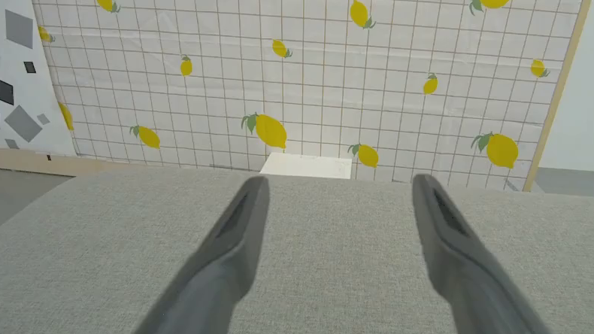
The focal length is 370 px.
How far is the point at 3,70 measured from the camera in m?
1.00

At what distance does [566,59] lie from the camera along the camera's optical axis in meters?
0.76

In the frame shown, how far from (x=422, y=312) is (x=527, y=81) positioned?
0.75 meters

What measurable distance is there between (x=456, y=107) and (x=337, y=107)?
0.927ft

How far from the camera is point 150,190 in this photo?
0.43 meters

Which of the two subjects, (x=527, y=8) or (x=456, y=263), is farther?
(x=527, y=8)

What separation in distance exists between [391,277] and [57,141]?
3.665 feet

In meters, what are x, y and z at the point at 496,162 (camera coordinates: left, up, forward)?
(-0.503, 0.013, 0.894)

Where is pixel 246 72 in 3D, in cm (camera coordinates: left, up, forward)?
(12.3, 22.9, 89.7)

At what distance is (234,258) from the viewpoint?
0.08 meters

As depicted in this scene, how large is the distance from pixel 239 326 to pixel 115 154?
964 mm

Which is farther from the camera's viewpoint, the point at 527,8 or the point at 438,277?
the point at 527,8

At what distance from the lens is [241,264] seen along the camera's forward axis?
86 mm

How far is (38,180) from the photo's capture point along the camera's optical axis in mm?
1158

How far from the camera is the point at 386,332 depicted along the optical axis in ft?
0.81

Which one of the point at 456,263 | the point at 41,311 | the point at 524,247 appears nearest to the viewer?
the point at 456,263

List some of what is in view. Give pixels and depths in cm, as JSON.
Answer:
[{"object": "lemon-patterned panel", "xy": [313, 54], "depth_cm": 85.0}]

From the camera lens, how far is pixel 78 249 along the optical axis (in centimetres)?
34.2
